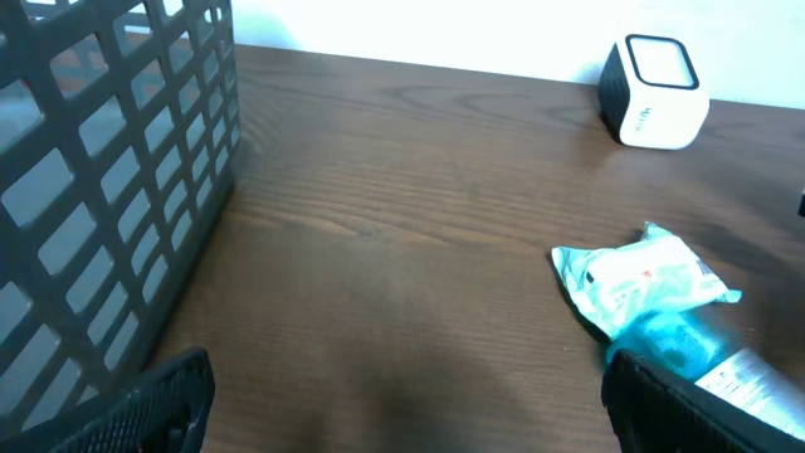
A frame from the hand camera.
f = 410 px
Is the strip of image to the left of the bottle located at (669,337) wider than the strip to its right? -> yes
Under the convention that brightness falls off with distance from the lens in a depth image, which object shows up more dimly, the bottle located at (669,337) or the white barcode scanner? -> the white barcode scanner
